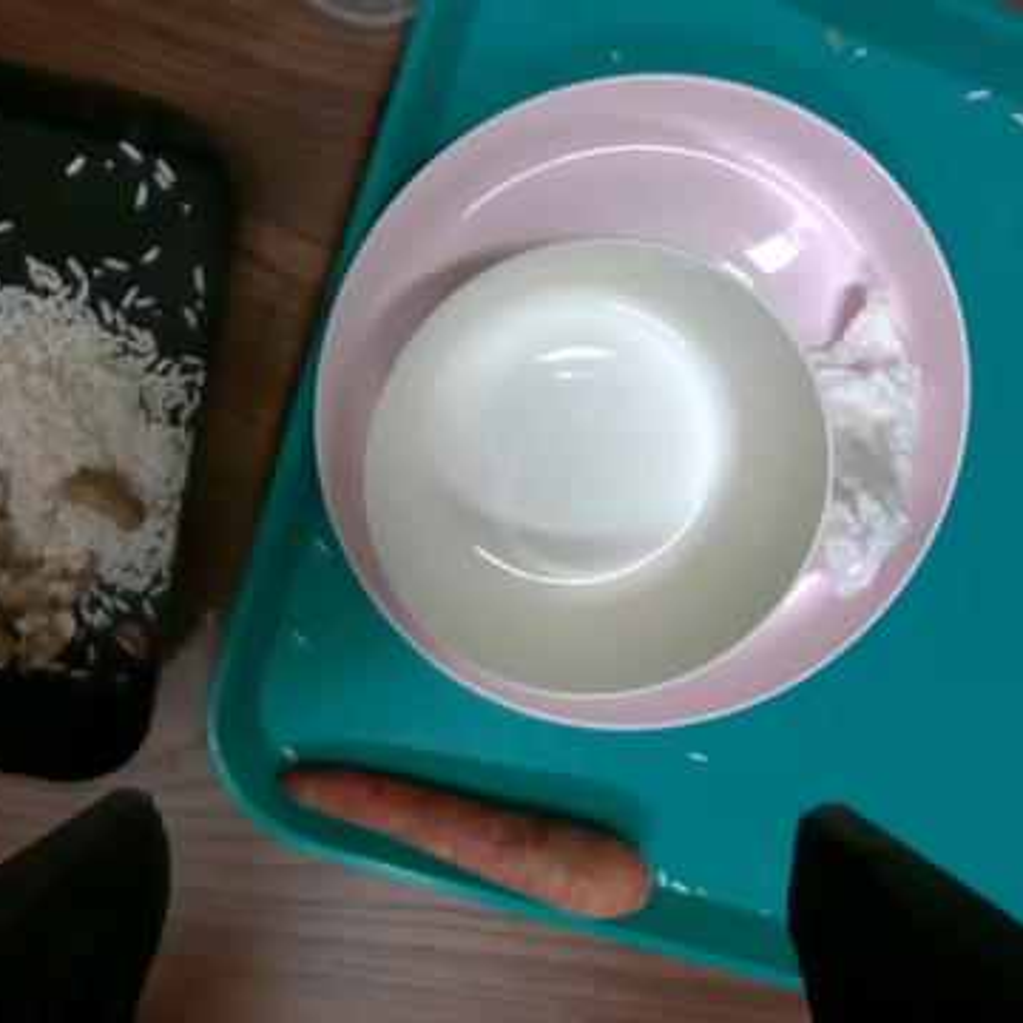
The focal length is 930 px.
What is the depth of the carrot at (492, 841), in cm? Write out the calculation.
Actual size ≈ 12.4 cm
Edges: (287, 773), (649, 894)
Apparent size = sqrt((649 - 287)^2 + (894 - 773)^2) = 382 px
Distance from the camera = focal length * actual size / apparent size = 930 * 12.4 / 382 = 30.2 cm
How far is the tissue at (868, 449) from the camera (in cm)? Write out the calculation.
Actual size ≈ 7.9 cm
Edges: (862, 308), (875, 578)
Apparent size = sqrt((875 - 862)^2 + (578 - 308)^2) = 270 px
Distance from the camera = focal length * actual size / apparent size = 930 * 7.9 / 270 = 27.2 cm
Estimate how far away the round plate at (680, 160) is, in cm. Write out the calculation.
Actual size ≈ 18.6 cm
Edges: (316, 402), (967, 402)
Apparent size = 967 - 316 = 651 px
Distance from the camera = focal length * actual size / apparent size = 930 * 18.6 / 651 = 26.6 cm
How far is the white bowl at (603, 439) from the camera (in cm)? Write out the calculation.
Actual size ≈ 12.6 cm
Edges: (470, 660), (727, 274)
Apparent size = sqrt((727 - 470)^2 + (660 - 274)^2) = 464 px
Distance from the camera = focal length * actual size / apparent size = 930 * 12.6 / 464 = 25.3 cm
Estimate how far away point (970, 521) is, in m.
0.29
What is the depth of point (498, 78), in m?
0.26
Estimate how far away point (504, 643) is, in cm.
27.0
